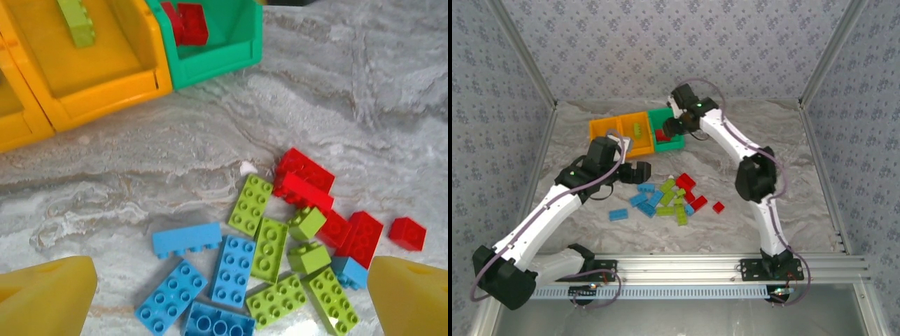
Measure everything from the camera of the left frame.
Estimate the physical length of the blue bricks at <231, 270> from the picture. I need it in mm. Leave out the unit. 63
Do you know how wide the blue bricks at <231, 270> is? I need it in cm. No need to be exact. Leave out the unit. 3
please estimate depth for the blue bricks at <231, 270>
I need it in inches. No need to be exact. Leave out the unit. 11
